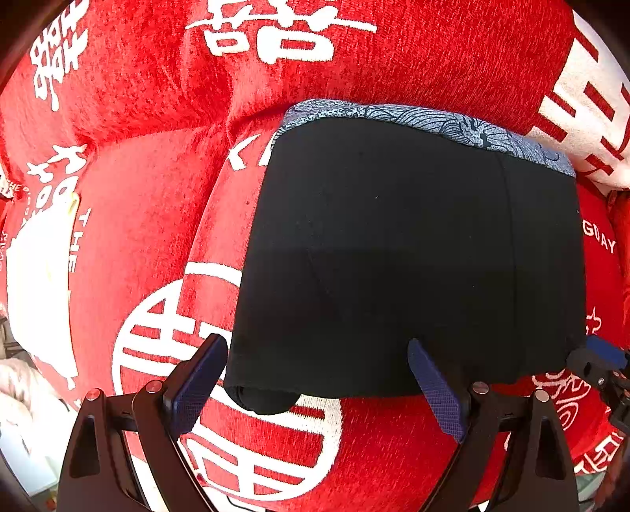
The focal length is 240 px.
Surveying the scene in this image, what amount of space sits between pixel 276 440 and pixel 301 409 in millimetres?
43

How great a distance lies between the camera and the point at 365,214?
0.130 m

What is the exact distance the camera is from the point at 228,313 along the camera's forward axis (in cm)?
20.6

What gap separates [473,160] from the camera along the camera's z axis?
0.431 ft

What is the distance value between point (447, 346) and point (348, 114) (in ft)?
0.513

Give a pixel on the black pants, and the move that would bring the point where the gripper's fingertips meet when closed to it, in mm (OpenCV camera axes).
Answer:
(410, 252), offset (51, -43, -5)

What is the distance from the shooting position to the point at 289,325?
0.397ft

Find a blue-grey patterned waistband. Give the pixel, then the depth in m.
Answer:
(433,122), 0.133 m

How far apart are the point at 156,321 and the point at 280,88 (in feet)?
0.862

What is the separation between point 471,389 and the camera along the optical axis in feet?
0.211

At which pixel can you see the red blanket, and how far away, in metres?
[150,221], 0.232 metres

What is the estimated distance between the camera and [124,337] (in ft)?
0.669

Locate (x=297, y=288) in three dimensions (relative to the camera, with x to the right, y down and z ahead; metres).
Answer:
(-0.010, 0.011, 0.126)

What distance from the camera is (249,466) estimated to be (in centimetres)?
17.3

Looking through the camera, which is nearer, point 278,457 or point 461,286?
point 461,286

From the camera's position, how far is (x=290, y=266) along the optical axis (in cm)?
12.9

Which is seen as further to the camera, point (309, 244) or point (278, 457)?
point (278, 457)

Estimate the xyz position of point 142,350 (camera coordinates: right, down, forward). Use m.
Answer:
(-0.191, 0.090, 0.205)

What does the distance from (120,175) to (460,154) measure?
1.304ft

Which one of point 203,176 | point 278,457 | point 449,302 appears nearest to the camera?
point 449,302
